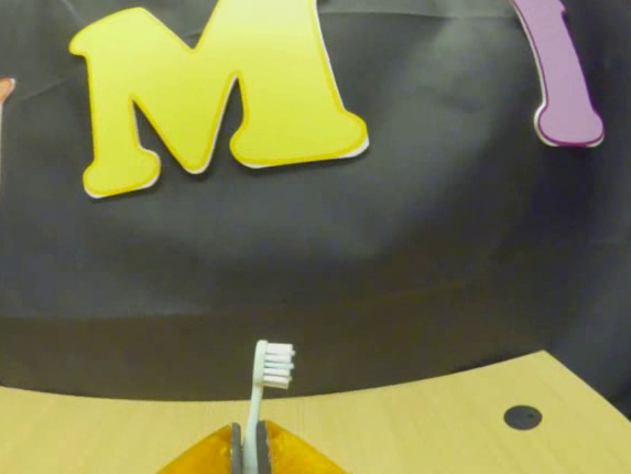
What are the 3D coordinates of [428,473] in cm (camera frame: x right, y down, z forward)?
(13.0, 26.2, 26.9)

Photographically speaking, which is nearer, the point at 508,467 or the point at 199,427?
the point at 508,467

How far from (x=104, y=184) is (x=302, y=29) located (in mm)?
280

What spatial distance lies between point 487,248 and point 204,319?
1.145 ft

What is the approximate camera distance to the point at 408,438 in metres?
0.330

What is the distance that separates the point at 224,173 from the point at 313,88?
131mm

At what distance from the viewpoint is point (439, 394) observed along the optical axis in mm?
406

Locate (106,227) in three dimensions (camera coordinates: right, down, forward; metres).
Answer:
(-0.221, -0.016, 0.329)

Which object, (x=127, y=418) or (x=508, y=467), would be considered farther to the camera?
(x=127, y=418)

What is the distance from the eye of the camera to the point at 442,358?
439mm

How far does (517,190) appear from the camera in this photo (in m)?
0.384

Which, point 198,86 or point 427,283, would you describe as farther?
point 427,283

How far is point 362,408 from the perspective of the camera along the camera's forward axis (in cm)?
39.5

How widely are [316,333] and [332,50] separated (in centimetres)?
35.2

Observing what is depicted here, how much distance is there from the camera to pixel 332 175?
1.114ft

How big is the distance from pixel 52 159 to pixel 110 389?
0.364 meters

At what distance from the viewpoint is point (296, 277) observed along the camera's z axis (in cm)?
36.4

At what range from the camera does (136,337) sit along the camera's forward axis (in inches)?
14.46

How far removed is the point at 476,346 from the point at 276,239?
1.091ft

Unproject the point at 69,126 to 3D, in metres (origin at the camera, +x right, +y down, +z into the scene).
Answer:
(-0.271, -0.156, 0.315)

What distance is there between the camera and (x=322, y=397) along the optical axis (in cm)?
42.5
